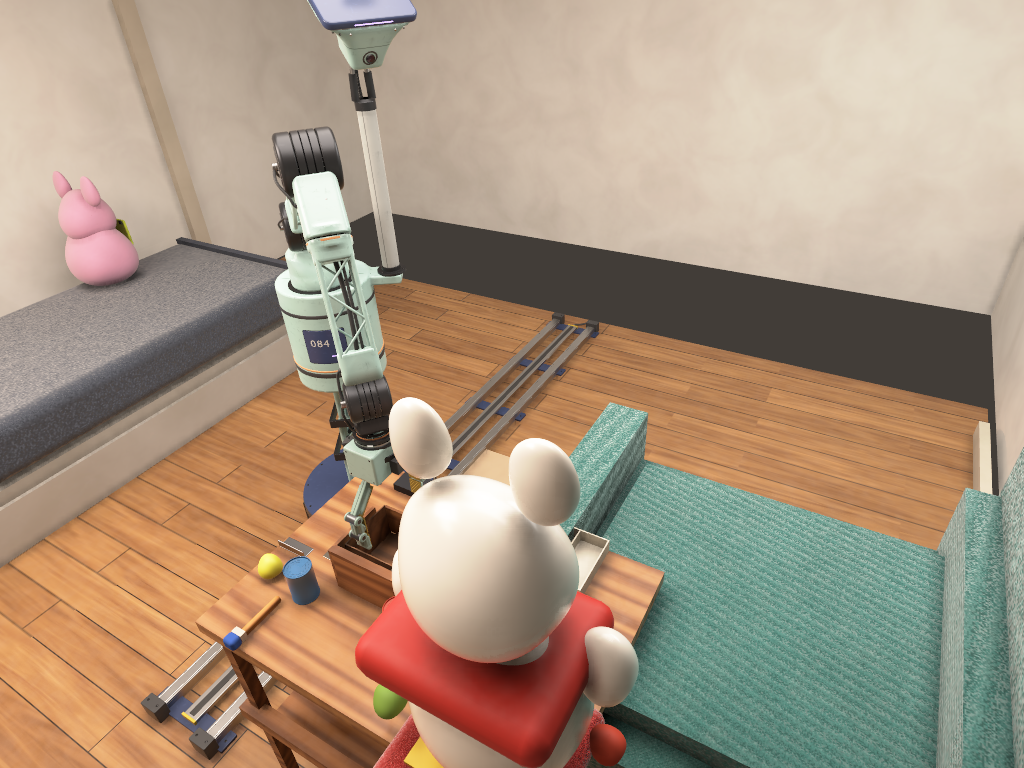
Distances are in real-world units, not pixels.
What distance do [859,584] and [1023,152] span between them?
310.9 centimetres

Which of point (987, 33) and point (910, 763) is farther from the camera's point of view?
point (987, 33)

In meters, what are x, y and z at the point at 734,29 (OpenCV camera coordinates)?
(1.276, -2.033, 3.735)

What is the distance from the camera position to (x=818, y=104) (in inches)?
146.27

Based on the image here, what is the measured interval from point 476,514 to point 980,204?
3.98 metres

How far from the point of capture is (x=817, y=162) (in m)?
3.87

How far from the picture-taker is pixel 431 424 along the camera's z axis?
0.80m

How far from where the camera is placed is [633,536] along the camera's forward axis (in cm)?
164.2

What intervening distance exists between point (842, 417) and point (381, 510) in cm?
243.9

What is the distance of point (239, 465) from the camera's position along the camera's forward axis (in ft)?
9.83

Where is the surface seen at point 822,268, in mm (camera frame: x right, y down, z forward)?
(1983, -738, 4161)

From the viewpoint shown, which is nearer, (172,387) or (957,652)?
(957,652)

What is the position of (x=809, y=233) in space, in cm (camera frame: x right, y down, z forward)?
(186.9, -94.6, 409.3)

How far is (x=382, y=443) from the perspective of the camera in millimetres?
1317

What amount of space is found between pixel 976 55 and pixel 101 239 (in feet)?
14.80

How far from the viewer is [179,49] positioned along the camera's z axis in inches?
156.50

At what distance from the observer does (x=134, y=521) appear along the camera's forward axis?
107.29 inches

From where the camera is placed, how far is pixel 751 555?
5.167ft

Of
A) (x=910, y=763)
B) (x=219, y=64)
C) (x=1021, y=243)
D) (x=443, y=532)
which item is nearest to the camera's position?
(x=443, y=532)

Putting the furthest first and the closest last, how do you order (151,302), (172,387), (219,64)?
(219,64), (151,302), (172,387)

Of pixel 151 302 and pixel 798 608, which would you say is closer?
pixel 798 608

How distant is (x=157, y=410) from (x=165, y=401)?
5.3cm

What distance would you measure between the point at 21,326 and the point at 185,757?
2.29 m
